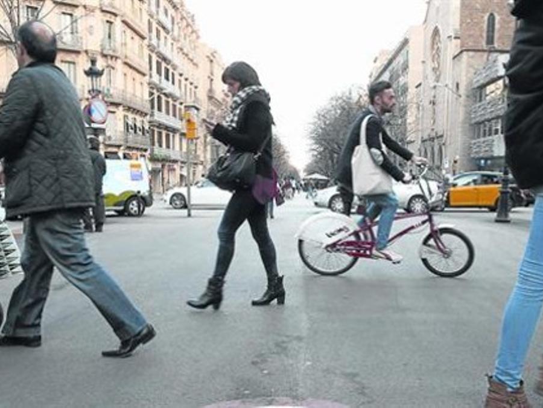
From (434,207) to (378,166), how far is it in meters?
1.63

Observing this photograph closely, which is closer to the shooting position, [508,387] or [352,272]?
[508,387]

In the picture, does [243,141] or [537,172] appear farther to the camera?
[243,141]

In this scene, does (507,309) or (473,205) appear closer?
(507,309)

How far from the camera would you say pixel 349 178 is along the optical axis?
6.17 meters

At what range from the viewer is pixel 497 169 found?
52938 millimetres

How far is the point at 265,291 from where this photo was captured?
516cm

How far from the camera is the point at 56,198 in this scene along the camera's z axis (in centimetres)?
345

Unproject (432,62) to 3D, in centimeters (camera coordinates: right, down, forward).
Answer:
(2068, -1815, 7224)

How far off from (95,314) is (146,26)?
200 feet

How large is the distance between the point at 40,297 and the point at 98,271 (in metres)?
0.56

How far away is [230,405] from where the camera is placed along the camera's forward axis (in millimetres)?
2759

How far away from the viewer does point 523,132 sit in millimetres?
2402

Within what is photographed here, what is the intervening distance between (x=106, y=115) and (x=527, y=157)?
13.9 m

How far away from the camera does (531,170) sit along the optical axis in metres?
2.39

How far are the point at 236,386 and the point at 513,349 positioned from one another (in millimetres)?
1405

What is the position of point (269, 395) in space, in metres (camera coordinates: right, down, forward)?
(-0.01, 0.98, 2.88)

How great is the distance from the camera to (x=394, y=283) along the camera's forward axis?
585cm

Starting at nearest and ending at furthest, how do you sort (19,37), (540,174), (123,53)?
(540,174)
(19,37)
(123,53)

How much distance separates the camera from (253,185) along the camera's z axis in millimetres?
4477

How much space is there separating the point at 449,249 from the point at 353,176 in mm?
1387

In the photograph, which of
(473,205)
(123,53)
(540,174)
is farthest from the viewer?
(123,53)

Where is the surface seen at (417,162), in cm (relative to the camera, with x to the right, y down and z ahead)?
(154, -44, 594)
